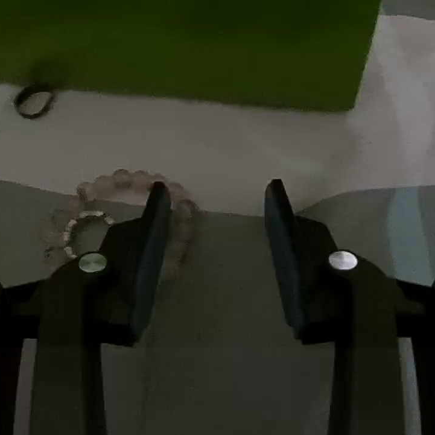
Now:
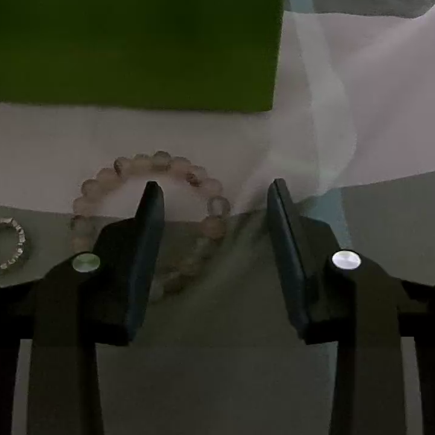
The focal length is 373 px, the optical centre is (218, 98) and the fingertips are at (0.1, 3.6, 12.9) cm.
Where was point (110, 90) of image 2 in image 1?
[195, 83]
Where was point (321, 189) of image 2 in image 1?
[397, 188]
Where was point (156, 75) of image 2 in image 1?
[246, 71]
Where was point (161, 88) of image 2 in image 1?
[249, 84]
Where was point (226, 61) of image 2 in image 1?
[317, 61]
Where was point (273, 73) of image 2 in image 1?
[360, 75]
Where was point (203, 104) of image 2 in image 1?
[286, 101]
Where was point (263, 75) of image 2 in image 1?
[350, 76]
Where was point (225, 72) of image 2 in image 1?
[314, 71]
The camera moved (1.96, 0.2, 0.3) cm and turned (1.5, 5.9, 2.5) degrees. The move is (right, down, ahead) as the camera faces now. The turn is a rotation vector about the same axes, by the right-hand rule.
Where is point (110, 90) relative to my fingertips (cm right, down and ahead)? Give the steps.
Same point in image 1: (195, 83)
Lens distortion: small
Without the rotation = (195, 83) rotated by (-1.5, -5.9, -2.5) degrees = (156, 95)
Disparity in x = 156 − 110 = 46 px
Pixels from centre = 156 − 218 = -62 px
Depth = (focal length × move right − pixels from centre × move ahead) / disparity = (373 × 1.96 − (-62) × 0.3) / 46 = (731.08 − (-18.6)) / 46 = 749.68 / 46 = 16.3 cm
Right of the camera ≈ -4.9 cm
Down from the camera ≈ -0.4 cm
From the fingertips = (right, down, depth) − fingertips = (-4.9, -0.4, 16.3) − (0.1, 3.6, 12.9) = (-5.0, -4.0, 3.4) cm
Would closing now pinch that exact spot? no
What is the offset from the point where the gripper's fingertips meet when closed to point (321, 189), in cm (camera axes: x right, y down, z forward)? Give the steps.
Same point in image 1: (397, 188)
Lens distortion: too large to triangulate
Depth by eye ≈ 13.6 cm
Right of the camera ≈ 4.0 cm
Down from the camera ≈ 3.5 cm
From the fingertips = (right, down, depth) − fingertips = (4.0, 3.5, 13.6) − (0.1, 3.6, 12.9) = (3.9, -0.1, 0.7) cm
Would closing now pinch that exact spot? maybe
